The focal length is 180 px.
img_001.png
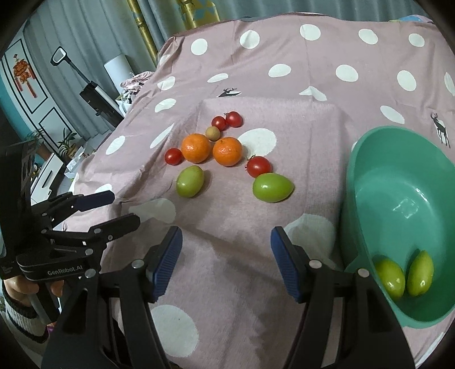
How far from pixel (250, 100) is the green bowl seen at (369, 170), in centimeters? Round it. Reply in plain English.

Best guess: 24 cm.

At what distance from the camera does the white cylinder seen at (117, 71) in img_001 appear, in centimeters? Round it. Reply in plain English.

Depth: 79 cm.

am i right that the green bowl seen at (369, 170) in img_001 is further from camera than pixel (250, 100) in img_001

nope

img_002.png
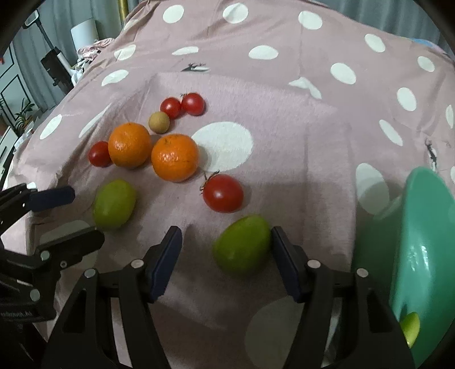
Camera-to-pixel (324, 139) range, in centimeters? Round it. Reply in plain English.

Approximately 16 cm.

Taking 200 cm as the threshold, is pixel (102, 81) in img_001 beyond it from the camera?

nope

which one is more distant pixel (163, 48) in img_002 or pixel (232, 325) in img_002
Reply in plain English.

Pixel (163, 48) in img_002 is further.

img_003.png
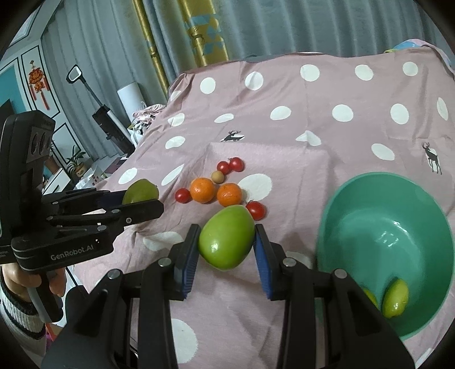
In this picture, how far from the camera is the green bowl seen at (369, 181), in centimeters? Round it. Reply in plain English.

The green bowl seen at (369, 181) sits about 17 cm away.

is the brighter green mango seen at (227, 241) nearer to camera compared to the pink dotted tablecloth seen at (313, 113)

yep

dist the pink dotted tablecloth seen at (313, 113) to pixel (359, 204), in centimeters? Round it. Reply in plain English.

Roughly 36 cm.

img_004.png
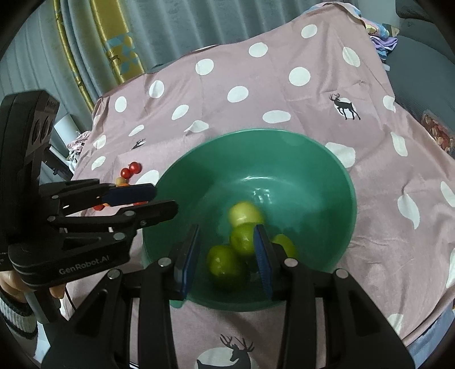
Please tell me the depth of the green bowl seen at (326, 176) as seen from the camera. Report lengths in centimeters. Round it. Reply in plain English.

Estimated at 17 cm.

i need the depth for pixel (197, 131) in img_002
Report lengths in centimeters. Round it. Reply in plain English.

Estimated at 19 cm.

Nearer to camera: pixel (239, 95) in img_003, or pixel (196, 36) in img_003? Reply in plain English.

Pixel (239, 95) in img_003 is the nearer one.

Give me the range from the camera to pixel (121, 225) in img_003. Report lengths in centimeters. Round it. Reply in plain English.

I'd estimate 11 cm.

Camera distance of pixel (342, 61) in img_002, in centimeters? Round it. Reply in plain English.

Close to 28 cm.

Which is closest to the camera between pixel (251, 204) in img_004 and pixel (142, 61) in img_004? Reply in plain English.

It's pixel (251, 204) in img_004.

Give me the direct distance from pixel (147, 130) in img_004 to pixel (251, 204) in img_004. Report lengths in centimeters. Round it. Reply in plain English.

Just about 51 cm.

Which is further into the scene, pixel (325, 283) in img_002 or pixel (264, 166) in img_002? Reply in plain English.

Pixel (264, 166) in img_002, by depth.

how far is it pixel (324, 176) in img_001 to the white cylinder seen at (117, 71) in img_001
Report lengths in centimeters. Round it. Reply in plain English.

Estimated: 128 cm.

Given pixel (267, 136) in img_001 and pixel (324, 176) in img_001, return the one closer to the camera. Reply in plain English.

Pixel (324, 176) in img_001, it seems.

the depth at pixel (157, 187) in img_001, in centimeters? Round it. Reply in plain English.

Approximately 26 cm.

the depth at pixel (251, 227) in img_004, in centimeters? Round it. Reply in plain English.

Approximately 16 cm.

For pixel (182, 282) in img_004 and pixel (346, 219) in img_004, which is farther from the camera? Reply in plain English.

I think pixel (346, 219) in img_004.

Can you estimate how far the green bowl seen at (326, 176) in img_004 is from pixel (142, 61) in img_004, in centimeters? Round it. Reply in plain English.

They're about 117 cm apart.

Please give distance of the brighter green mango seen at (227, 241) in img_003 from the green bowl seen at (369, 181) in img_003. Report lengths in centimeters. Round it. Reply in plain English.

Straight line: 21 cm.

